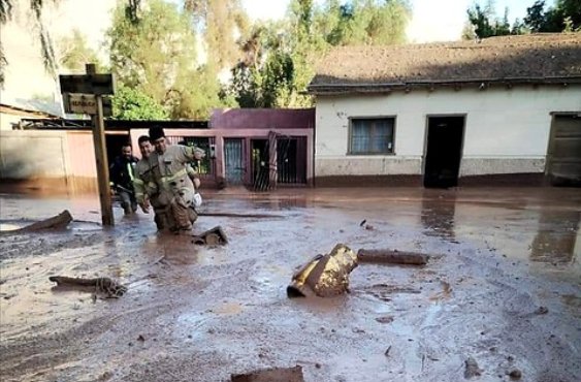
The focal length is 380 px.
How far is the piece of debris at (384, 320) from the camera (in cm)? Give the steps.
Opposite edges: (375, 320), (393, 317)
Real size ≈ 15.8 cm
Size in the image = √((393 - 375)² + (320 - 317)²) = 18 px
Distance from the camera = focal length × real size / size in the image = 380 × 15.8 / 18 = 333.6 cm
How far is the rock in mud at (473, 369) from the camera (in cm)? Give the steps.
Opposite edges: (470, 357), (470, 378)
Real size ≈ 14.1 cm
Size in the image = 378 - 357 = 21 px
Distance from the camera = focal length × real size / size in the image = 380 × 14.1 / 21 = 255.1 cm
